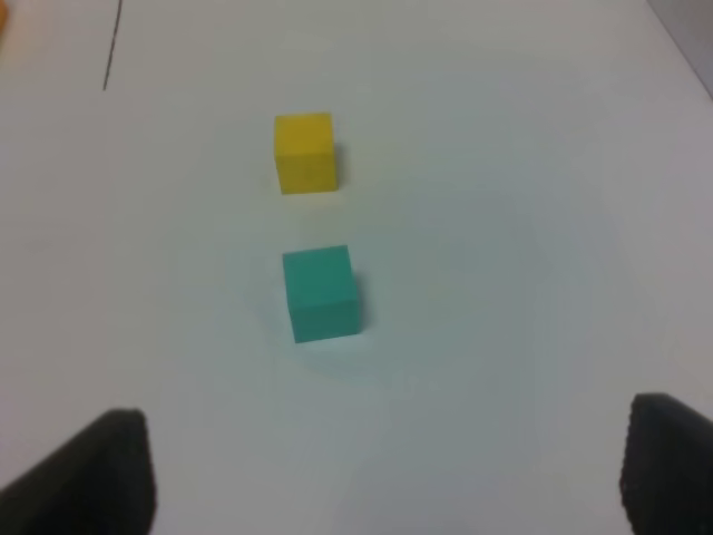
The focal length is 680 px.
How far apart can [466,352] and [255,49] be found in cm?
34.3

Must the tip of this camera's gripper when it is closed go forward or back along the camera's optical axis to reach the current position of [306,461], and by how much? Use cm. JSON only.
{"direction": "forward", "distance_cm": 24.1}

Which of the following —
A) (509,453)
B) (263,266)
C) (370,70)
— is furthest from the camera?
(370,70)

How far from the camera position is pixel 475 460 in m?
0.361

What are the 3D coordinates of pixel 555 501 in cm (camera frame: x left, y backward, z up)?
(-10.0, -34.8, -11.8)

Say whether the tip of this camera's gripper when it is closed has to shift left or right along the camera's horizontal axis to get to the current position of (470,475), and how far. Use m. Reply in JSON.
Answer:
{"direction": "right", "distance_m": 0.056}

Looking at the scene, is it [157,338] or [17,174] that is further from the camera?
[17,174]

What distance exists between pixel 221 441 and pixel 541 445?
0.566 feet

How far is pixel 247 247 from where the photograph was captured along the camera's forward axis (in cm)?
45.4

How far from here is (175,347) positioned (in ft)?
1.334

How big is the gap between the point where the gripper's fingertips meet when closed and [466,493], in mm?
251

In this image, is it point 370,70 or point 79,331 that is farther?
point 370,70

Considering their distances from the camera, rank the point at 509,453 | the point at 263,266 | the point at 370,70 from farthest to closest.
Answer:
the point at 370,70, the point at 263,266, the point at 509,453

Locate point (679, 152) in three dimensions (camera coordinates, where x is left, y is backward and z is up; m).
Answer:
(-0.236, -0.505, 0.086)

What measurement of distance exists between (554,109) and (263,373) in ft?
1.034

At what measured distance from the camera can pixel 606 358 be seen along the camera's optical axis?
398 mm

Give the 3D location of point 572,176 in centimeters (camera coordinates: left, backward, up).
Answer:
(-15.4, -49.2, 6.6)

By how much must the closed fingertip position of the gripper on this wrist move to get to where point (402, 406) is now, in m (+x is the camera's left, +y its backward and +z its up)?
(-0.022, -0.261, -0.047)

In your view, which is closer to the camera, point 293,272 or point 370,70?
point 293,272

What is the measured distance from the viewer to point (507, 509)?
0.345m

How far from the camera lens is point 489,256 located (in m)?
0.447

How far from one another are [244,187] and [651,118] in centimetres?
31.6

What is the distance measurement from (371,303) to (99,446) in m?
0.323

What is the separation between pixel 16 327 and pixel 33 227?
82 millimetres

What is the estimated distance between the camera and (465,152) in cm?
51.0

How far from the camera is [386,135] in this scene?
523 millimetres

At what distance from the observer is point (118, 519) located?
0.336 ft
